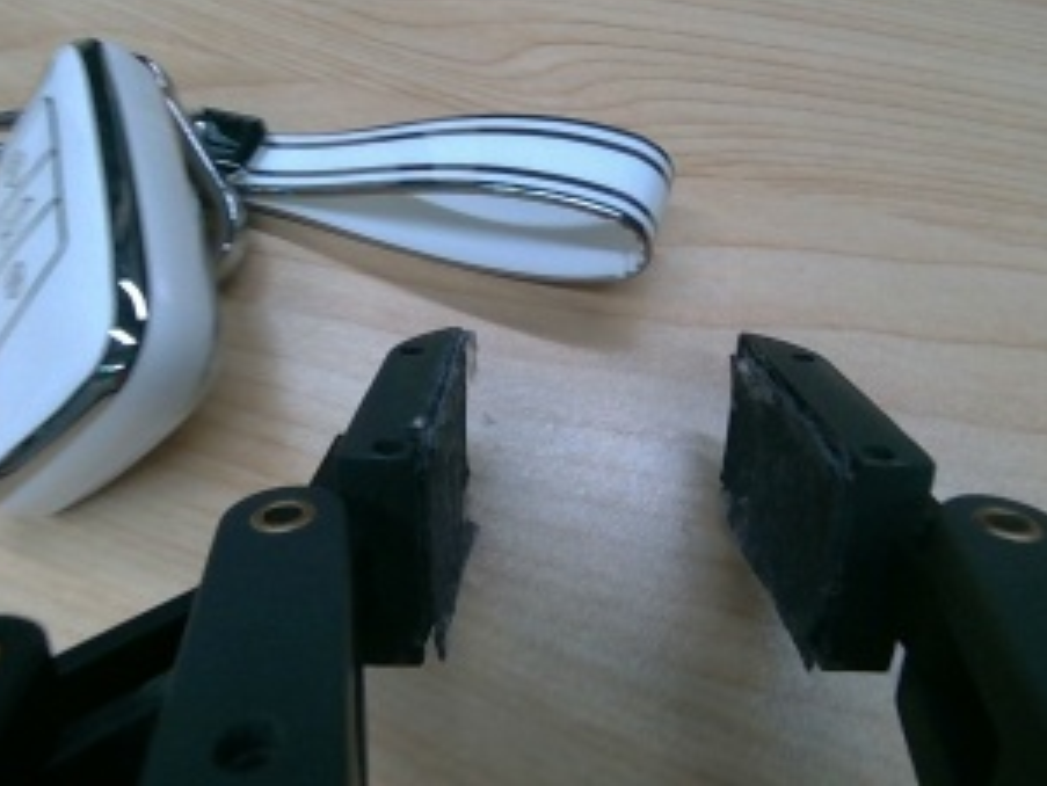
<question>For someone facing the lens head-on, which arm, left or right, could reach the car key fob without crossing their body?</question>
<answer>Right</answer>
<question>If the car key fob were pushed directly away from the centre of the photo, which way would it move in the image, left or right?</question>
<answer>Left</answer>
